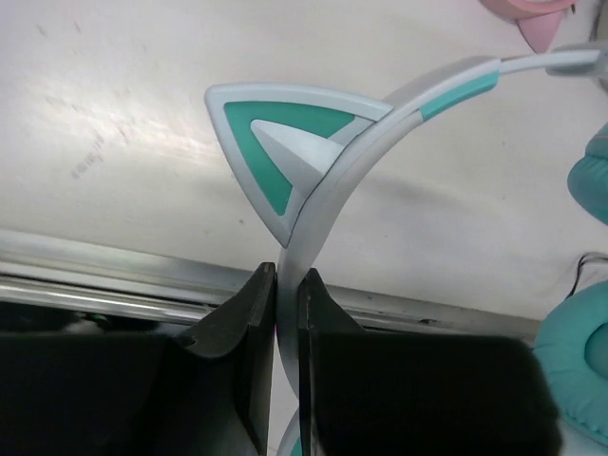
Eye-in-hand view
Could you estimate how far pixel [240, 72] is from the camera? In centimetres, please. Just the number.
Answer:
33.9
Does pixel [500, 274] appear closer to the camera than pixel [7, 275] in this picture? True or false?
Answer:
False.
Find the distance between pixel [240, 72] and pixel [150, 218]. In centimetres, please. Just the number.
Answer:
15.5
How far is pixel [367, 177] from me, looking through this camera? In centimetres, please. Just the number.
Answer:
38.4
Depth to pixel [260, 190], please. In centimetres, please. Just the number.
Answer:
11.4
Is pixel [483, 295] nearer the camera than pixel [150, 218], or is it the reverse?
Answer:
pixel [150, 218]
